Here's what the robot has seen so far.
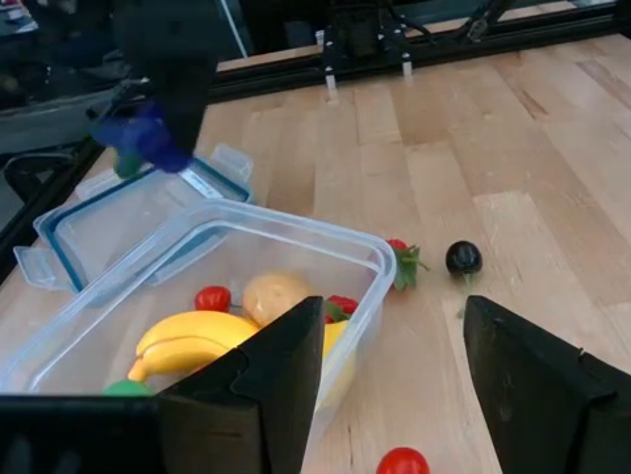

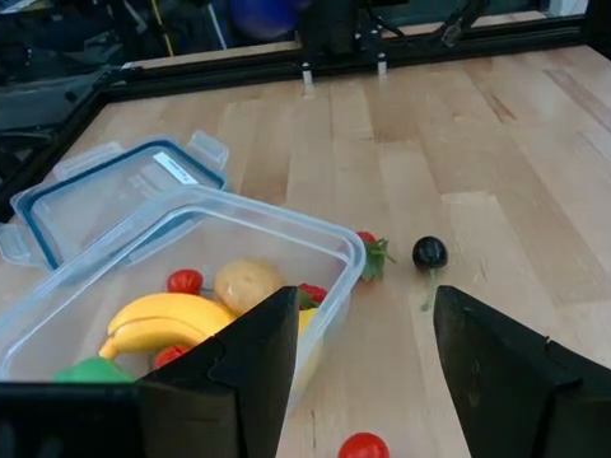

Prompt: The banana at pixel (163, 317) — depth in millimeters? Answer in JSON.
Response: {"answer_mm": 266}

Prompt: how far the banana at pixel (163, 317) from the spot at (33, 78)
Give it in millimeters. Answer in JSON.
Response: {"answer_mm": 3514}

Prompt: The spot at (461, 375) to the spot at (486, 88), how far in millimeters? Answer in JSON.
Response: {"answer_mm": 509}

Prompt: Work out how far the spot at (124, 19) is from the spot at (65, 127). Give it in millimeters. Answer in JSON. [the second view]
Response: {"answer_mm": 1881}

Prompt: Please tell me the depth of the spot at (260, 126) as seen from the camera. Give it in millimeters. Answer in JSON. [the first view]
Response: {"answer_mm": 542}

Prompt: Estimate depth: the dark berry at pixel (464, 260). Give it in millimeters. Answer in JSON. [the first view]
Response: {"answer_mm": 285}

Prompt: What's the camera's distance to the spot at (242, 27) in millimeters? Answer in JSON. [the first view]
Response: {"answer_mm": 881}

